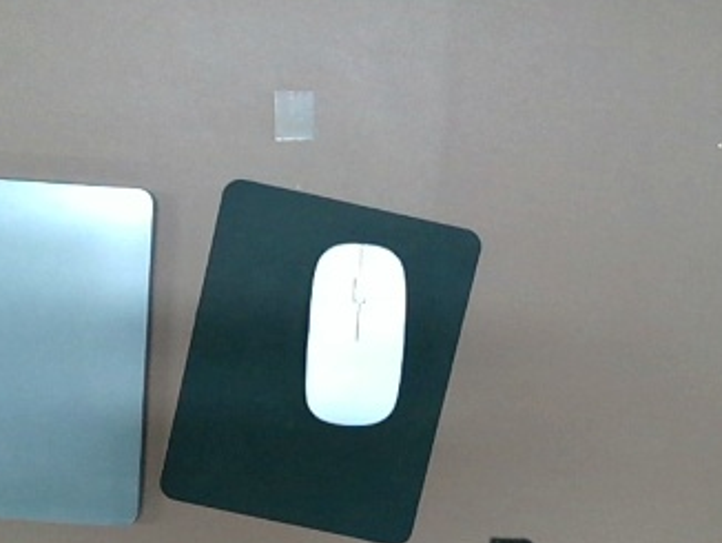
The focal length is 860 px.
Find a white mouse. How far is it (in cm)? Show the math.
Location: (359, 280)
Edge pixels: (349, 424), (363, 245)
Span in pixels = √((363 - 349)² + (424 - 245)²) = 180 px
Actual span ≈ 11.1 cm
Distance = focal length · actual span / span in pixels = 860 · 11.1 / 180 = 53.0 cm
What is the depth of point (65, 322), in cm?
52.1
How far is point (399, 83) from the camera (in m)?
0.524
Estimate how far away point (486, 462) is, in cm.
54.5
